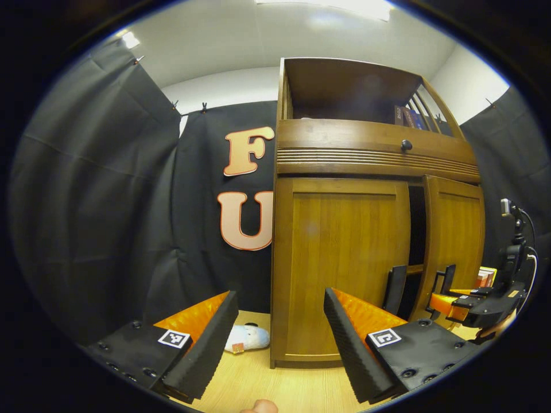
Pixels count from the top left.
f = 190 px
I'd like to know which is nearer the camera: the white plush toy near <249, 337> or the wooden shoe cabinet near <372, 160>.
wooden shoe cabinet
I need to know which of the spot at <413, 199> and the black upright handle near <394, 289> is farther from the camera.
spot at <413, 199>
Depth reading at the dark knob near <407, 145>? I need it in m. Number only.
0.304
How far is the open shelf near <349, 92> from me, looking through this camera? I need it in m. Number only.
0.687
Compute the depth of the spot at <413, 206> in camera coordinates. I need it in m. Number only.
0.307
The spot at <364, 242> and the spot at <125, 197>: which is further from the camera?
spot at <125, 197>
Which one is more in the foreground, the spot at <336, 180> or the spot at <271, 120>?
spot at <336, 180>
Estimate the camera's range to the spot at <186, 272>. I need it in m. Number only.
0.849
